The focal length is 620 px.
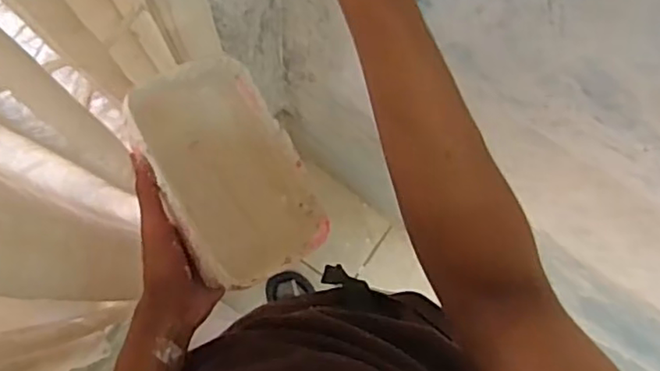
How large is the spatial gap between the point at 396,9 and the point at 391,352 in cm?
24.0

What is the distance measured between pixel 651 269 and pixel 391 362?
56.6 cm

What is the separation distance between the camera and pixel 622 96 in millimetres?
528

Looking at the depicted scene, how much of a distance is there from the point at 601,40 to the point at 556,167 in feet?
0.938

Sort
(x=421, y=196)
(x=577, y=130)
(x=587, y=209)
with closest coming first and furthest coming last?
(x=421, y=196)
(x=577, y=130)
(x=587, y=209)

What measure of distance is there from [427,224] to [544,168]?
1.355 feet

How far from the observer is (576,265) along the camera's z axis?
101.7 cm

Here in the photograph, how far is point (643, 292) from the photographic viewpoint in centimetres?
93.5

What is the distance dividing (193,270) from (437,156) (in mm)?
241

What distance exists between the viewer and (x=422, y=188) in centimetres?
40.9

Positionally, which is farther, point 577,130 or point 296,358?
point 577,130

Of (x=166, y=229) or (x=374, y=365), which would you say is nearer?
(x=374, y=365)

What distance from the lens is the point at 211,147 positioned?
57.3cm

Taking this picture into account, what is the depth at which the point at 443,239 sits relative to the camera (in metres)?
0.409

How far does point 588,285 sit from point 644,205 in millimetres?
412

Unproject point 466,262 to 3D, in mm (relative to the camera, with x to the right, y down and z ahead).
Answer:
(88, 50, 399)

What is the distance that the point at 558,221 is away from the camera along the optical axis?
890 mm

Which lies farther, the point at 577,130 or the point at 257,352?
the point at 577,130

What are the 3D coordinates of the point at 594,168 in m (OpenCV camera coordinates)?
(0.290, -0.018, 0.680)

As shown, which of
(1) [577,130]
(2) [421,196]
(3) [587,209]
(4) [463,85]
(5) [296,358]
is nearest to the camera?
(2) [421,196]

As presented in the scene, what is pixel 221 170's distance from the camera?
0.564m

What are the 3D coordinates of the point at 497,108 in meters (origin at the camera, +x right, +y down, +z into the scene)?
(0.194, -0.089, 0.719)

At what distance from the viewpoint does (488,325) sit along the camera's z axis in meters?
0.388
